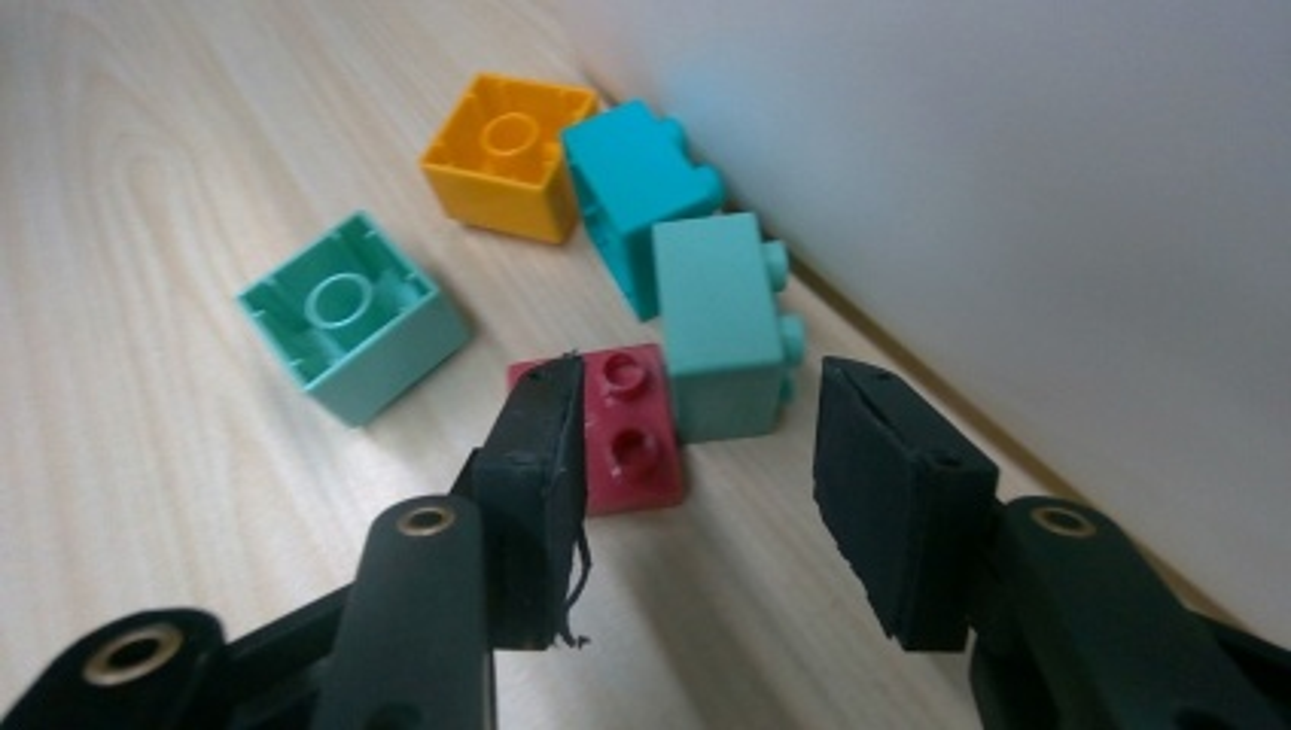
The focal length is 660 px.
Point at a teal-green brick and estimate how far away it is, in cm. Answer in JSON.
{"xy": [732, 342], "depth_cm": 11.0}
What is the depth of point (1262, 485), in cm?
7.9
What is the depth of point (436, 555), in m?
0.062
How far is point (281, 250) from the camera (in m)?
0.170
